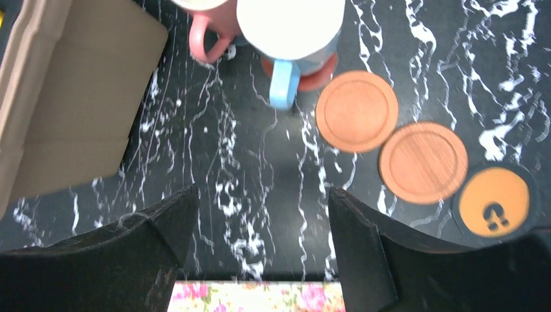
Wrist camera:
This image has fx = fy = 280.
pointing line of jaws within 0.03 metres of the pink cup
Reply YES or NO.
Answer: NO
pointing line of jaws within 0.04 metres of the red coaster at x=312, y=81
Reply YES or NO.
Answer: NO
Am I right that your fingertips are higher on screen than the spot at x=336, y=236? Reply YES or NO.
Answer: YES
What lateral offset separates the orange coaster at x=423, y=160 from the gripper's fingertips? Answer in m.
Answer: right by 0.170 metres
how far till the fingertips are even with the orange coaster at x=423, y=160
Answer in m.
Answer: 0.109 metres
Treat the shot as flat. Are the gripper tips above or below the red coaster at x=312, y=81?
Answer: below
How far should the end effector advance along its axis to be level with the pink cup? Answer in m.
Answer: 0.176 metres
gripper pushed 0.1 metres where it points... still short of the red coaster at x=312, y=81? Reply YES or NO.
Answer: YES
